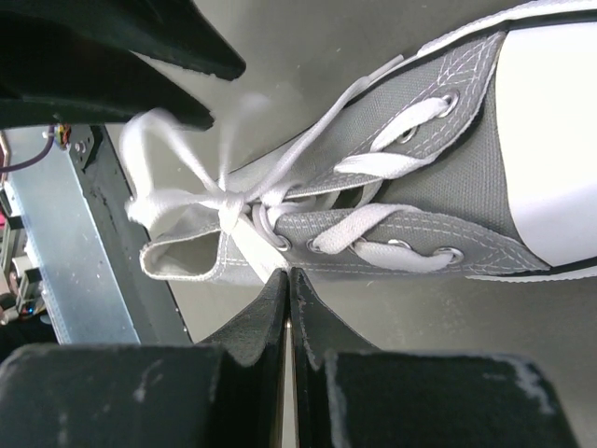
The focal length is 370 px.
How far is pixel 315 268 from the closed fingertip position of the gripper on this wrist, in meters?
0.011

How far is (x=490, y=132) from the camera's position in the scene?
0.349 ft

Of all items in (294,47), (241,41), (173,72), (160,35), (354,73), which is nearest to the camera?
(160,35)

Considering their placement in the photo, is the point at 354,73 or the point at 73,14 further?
the point at 354,73

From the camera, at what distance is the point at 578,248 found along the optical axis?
0.338 feet

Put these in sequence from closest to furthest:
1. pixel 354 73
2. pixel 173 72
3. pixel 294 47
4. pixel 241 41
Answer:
pixel 354 73 → pixel 294 47 → pixel 241 41 → pixel 173 72

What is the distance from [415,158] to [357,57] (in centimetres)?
8.4

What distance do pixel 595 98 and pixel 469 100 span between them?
30mm

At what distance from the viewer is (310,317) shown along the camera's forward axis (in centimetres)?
9.5

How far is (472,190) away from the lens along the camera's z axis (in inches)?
4.41

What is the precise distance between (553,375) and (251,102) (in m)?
0.214

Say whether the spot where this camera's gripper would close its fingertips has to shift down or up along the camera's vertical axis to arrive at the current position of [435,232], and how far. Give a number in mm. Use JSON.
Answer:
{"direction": "up", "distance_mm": 18}

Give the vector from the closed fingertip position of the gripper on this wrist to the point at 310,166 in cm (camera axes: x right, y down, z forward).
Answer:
(0.9, -4.7, 1.4)

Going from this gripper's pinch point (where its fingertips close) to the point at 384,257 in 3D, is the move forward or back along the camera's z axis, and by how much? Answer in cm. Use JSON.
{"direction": "back", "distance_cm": 2.0}

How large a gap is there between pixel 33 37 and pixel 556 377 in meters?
0.246

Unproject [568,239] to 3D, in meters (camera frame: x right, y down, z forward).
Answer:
(0.076, 0.003, 0.101)

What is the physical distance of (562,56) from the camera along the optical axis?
0.094 metres

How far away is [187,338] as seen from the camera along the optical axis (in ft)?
1.206

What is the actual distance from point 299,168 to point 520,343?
0.121 metres

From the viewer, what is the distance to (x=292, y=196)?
0.144 metres

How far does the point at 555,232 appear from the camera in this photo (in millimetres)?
101

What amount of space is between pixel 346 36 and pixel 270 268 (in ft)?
0.394

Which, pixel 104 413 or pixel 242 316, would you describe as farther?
pixel 242 316

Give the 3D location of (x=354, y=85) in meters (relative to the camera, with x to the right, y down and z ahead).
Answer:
(0.025, -0.061, 0.158)

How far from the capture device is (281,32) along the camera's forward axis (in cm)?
20.6

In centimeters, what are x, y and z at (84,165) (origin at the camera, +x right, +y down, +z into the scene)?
(-26.0, -7.5, 44.0)

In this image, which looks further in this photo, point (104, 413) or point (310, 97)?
point (310, 97)
